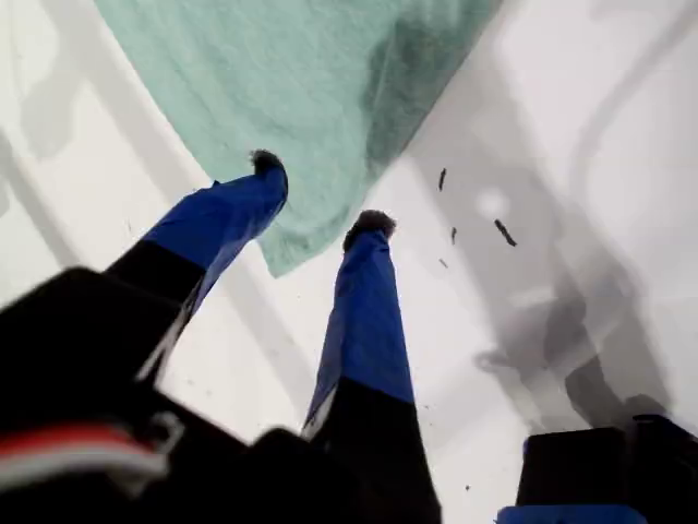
<question>What distance separates pixel <604, 218> from the camera? Answer in a sentence.</question>
<answer>The camera is 217 mm from pixel <604, 218>.</answer>
<question>what depth is pixel <89, 190> at
Tell me briefly.</question>
<answer>394 mm, roughly.</answer>
<question>Range to pixel <456, 306>? Tell me briefly.</question>
<answer>Close to 267 mm.</answer>
